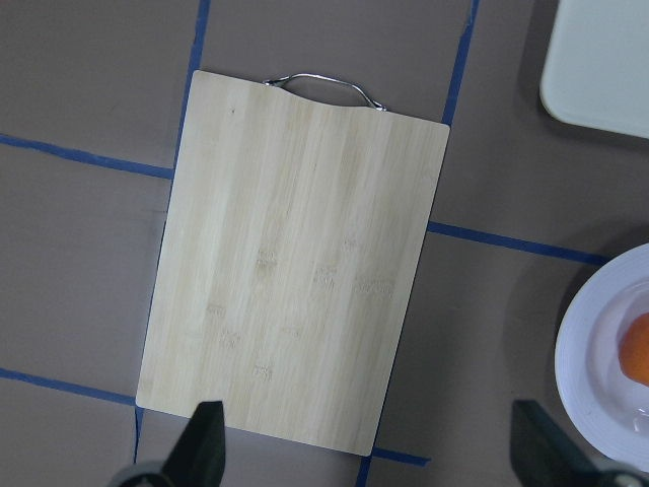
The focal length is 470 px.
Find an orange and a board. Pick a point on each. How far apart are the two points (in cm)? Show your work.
Orange: pixel (634, 347), depth ≈ 43.7 cm
Board: pixel (300, 203), depth ≈ 44.3 cm
Offset in the image plane ≈ 33.9 cm
Depth offset = 44.3 − 43.7 = 0.6 cm
Distance = √(offset in the image plane² + depth offset²) = √(33.9² + 0.6²) = 33.9 cm
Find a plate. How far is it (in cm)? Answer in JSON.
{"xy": [606, 405], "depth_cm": 44.8}
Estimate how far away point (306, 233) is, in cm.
44.6
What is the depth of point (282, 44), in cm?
43.6
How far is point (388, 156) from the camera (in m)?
0.437
